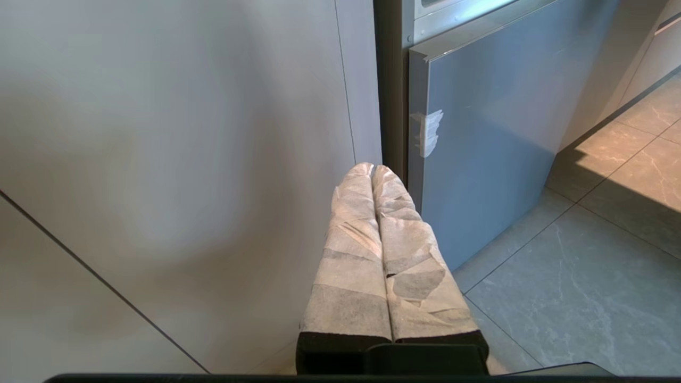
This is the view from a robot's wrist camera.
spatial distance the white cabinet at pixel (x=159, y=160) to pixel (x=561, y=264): 117.3 cm
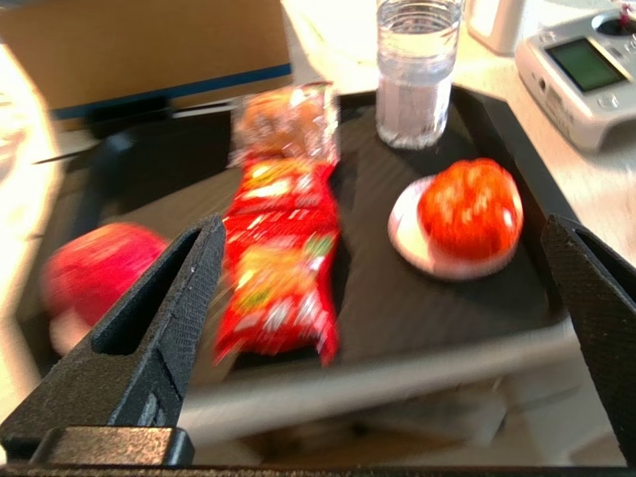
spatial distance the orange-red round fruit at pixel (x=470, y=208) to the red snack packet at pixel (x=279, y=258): 14.3 cm
